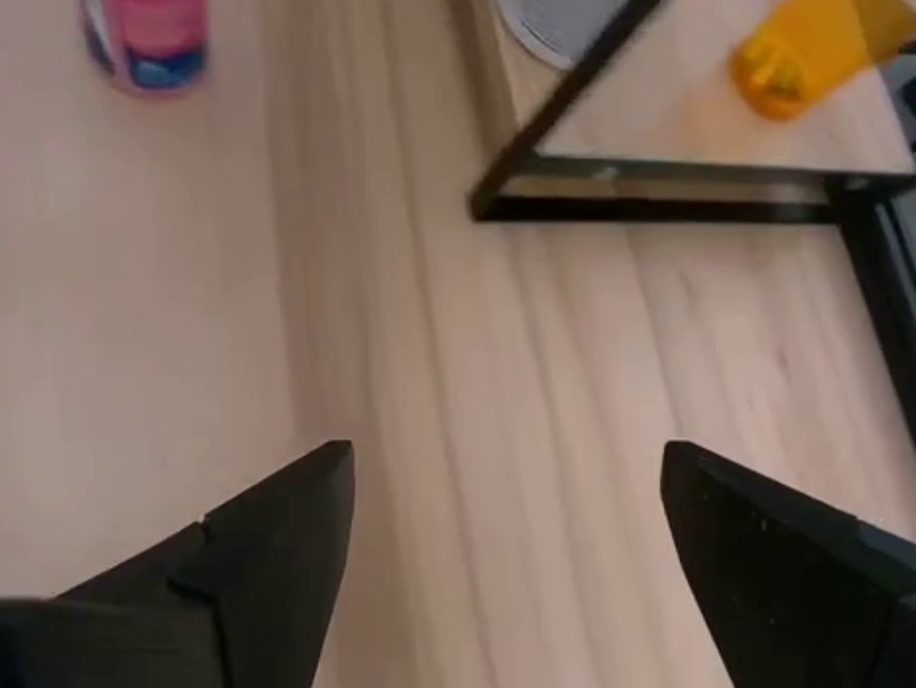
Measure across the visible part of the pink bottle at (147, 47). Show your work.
Actual size: about 3.7 cm
Edge pixels: (88, 47), (206, 47)
Size in pixels = 206 - 88 = 118 px
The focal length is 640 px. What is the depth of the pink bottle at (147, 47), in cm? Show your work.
Depth = focal length * actual size / size in pixels = 640 * 3.7 / 118 = 20.1 cm
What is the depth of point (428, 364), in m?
0.221
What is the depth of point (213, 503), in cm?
18.5
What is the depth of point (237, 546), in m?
0.068
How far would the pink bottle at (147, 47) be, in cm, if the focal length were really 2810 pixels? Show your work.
Depth = focal length * actual size / size in pixels = 2810 * 3.7 / 118 = 88.1 cm
